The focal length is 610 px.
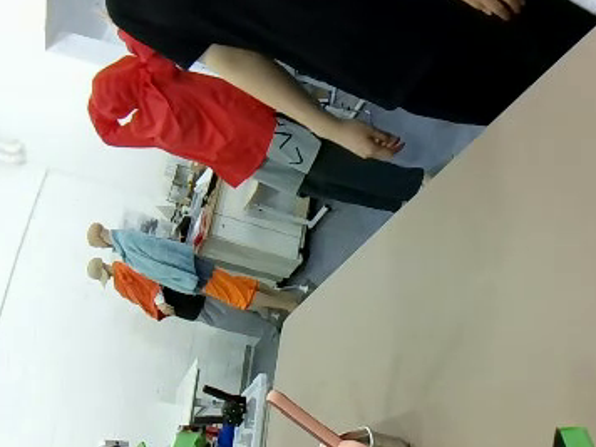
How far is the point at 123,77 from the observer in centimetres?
264.3

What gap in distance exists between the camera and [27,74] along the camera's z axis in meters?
4.48

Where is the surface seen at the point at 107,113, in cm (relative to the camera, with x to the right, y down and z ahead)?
(-89.0, -51.9, 271.3)

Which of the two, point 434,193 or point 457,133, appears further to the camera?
point 457,133

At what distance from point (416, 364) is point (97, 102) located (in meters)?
2.39

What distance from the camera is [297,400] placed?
3.747 feet

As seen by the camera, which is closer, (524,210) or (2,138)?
(524,210)

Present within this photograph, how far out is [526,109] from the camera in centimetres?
63.8

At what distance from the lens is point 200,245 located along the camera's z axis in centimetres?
390.2

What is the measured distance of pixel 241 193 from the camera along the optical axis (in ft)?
12.97

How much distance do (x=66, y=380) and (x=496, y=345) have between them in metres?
4.56

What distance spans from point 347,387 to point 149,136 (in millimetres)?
1985

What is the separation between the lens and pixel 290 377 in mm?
1236

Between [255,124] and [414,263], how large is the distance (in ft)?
5.92

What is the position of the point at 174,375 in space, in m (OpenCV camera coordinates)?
(-1.047, 1.237, 4.880)

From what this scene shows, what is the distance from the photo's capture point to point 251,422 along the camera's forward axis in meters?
2.35

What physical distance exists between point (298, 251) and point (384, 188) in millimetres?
1546

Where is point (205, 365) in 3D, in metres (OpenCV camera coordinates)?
(-0.809, 1.187, 5.028)

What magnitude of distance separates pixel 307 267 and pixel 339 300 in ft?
10.21

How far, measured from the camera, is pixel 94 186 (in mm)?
5306

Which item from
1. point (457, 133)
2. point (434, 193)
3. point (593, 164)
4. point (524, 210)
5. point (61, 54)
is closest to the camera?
point (593, 164)

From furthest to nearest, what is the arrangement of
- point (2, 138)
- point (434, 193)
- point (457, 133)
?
point (2, 138), point (457, 133), point (434, 193)

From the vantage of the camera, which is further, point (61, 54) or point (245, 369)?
point (245, 369)
